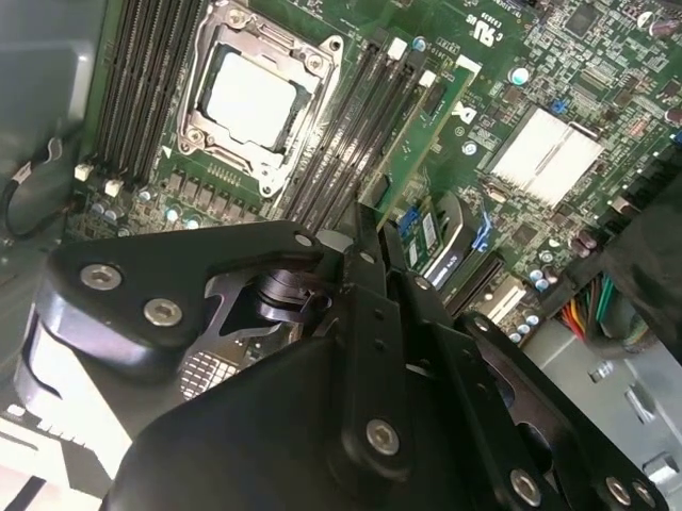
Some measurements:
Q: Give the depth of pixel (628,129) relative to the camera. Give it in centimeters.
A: About 22.7 cm.
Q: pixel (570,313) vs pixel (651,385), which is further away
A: Pixel (570,313).
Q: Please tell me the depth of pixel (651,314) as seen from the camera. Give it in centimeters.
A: About 19.2 cm.
